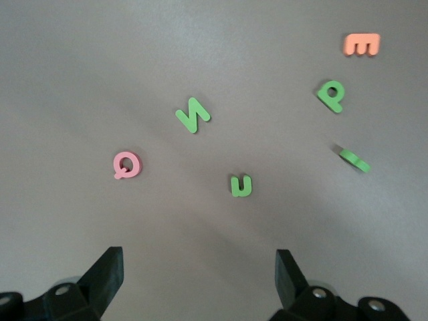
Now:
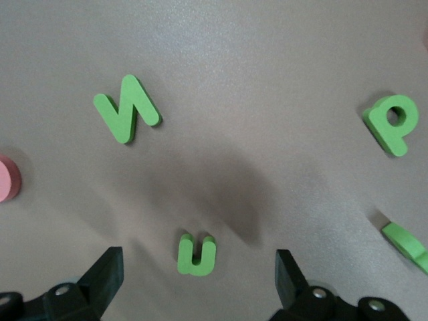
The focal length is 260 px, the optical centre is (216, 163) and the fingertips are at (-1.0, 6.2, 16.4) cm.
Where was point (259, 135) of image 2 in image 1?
[263, 115]
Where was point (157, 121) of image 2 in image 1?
[209, 118]
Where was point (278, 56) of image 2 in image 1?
[265, 71]
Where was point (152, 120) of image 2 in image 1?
[206, 118]
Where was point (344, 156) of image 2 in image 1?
[311, 118]
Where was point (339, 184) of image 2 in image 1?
[311, 134]
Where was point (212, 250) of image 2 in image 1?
[249, 181]
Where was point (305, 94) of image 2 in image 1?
[283, 89]
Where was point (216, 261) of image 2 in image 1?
[252, 186]
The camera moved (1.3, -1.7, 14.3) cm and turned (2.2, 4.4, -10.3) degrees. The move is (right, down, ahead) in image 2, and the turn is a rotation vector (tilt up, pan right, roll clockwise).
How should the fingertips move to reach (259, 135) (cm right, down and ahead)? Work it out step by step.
Same point in image 1: (263, 115)
Lens distortion: small, but the parallax is too slight for a reliable depth
Depth by eye: about 15.6 cm
Right of the camera = (x - centre x) * depth / focal length = (259 - 216) * 15.6 / 260 = 2.6 cm
Down from the camera = (y - centre y) * depth / focal length = (135 - 163) * 15.6 / 260 = -1.7 cm
From the fingertips = (right, down, depth) - fingertips = (2.6, -1.7, 15.6) - (-1.0, 6.2, 16.4) = (3.6, -7.9, -0.8) cm
Between the fingers? no
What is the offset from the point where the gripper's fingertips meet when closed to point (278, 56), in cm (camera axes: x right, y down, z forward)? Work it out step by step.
Same point in image 1: (265, 71)
Lens distortion: small, but the parallax is too slight for a reliable depth
Depth by eye: about 14.9 cm
Right of the camera = (x - centre x) * depth / focal length = (278 - 216) * 14.9 / 260 = 3.6 cm
Down from the camera = (y - centre y) * depth / focal length = (56 - 163) * 14.9 / 260 = -6.1 cm
From the fingertips = (right, down, depth) - fingertips = (3.6, -6.1, 14.9) - (-1.0, 6.2, 16.4) = (4.6, -12.3, -1.5) cm
Between the fingers? no
